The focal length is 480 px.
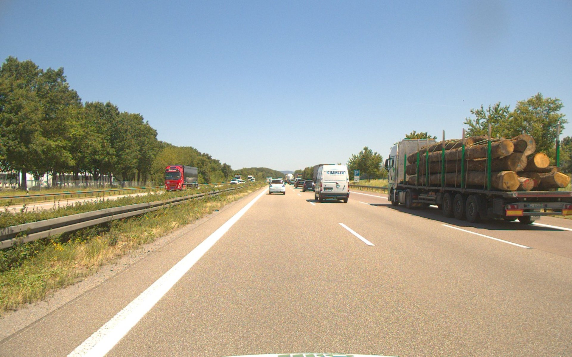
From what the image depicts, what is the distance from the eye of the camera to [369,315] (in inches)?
215

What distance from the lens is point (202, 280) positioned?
7284mm

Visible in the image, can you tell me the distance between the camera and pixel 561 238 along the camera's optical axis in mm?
13480

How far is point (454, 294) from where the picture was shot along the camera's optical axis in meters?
6.54

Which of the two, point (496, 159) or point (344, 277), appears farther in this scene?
point (496, 159)

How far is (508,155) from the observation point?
16.2 meters

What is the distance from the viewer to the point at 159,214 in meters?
16.8

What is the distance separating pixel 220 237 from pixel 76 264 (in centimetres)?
494

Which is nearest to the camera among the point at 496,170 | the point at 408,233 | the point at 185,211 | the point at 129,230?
the point at 129,230

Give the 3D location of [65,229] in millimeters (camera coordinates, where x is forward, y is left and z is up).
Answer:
(9309, 4355, -1001)

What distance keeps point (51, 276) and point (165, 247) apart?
3.58 meters

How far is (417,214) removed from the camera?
74.4 feet

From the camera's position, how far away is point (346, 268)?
27.5 ft

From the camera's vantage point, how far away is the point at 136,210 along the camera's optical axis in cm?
1408

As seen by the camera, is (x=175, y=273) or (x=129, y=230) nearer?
(x=175, y=273)

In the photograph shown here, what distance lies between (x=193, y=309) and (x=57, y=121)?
80.9 m

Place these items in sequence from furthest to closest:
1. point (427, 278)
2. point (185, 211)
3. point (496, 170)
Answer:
point (185, 211), point (496, 170), point (427, 278)

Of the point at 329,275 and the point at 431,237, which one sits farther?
the point at 431,237

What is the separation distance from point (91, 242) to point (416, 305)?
7.65 metres

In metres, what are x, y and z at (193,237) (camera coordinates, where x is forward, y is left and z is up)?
(12.57, 2.54, -1.54)

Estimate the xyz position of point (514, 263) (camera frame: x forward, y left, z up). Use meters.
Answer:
(9.16, -4.26, -1.59)

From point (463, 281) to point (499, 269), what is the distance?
4.97 feet

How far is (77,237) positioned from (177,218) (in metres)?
6.69
